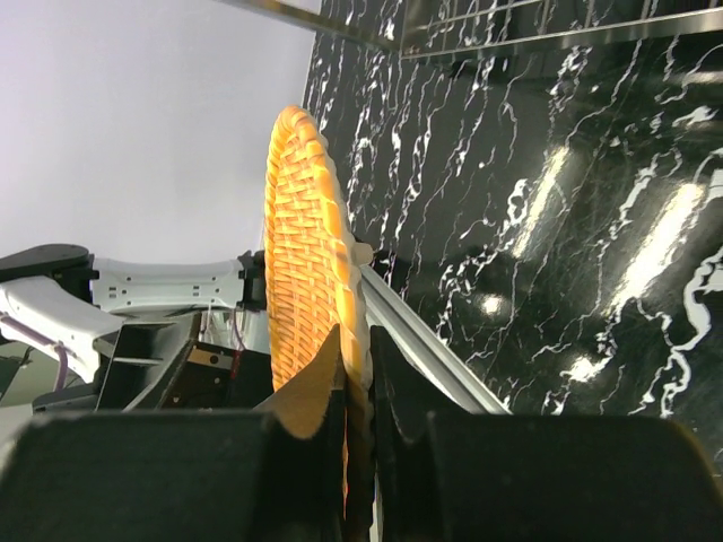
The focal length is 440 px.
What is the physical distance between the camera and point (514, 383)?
42.5 cm

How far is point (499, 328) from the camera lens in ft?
1.437

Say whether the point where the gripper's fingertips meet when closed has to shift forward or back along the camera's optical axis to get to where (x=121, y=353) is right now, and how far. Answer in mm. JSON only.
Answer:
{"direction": "forward", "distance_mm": 110}

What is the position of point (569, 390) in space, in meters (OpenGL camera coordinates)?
(0.174, -0.097, -0.374)

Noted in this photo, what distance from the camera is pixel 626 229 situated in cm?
33.1

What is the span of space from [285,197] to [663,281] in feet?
0.891

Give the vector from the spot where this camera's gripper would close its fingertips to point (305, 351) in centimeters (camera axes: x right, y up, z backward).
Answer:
(-2.9, -2.0, -7.8)

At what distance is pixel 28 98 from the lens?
69.2 centimetres

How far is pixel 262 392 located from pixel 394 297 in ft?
0.973

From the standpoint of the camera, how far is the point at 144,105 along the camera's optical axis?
0.770 metres

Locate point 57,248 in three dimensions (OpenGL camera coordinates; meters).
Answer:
(-0.391, 0.034, -0.553)

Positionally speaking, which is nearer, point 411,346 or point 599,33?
point 599,33

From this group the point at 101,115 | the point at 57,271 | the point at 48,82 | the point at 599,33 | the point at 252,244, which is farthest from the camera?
the point at 252,244

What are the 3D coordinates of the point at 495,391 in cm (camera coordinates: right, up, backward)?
(13.0, -11.6, -44.4)

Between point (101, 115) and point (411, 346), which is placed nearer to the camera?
point (411, 346)

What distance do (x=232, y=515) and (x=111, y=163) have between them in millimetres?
910

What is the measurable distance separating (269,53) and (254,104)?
0.097 m

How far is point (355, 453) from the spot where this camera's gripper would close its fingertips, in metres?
0.049

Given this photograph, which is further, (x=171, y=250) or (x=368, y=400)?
(x=171, y=250)

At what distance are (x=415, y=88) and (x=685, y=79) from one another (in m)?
0.304

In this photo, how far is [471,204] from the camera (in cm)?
46.6

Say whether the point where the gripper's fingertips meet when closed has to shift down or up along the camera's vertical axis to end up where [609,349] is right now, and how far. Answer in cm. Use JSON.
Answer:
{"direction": "down", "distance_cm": 3.8}

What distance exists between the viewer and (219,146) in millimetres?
870

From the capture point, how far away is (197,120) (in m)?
0.825

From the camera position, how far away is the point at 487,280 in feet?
1.478

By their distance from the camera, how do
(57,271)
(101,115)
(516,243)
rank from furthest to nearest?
(101,115), (57,271), (516,243)

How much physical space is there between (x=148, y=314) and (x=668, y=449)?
0.661m
